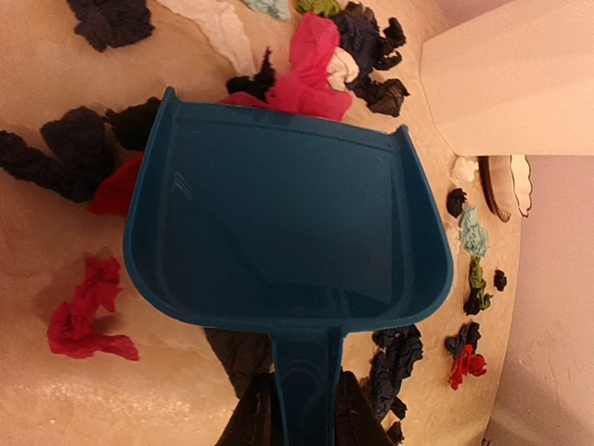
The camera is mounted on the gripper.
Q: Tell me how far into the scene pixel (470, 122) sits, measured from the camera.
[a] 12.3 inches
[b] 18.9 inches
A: a
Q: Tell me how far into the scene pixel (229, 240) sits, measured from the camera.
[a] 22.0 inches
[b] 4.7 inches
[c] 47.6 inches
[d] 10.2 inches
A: b
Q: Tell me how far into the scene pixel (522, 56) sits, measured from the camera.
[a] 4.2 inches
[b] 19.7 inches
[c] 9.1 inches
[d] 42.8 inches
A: c
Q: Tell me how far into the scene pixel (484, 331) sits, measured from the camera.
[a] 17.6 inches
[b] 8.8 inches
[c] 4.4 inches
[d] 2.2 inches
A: a
